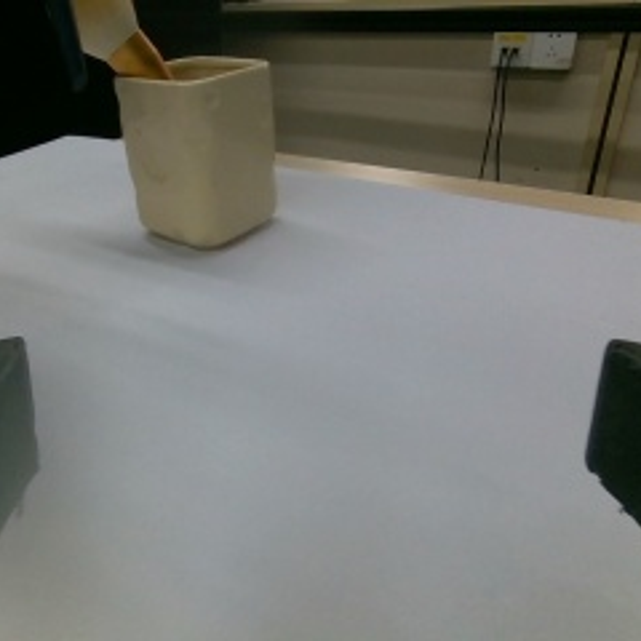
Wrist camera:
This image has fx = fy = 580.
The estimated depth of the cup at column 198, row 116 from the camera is 33.9 centimetres.
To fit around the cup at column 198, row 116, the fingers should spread 9.7 centimetres.
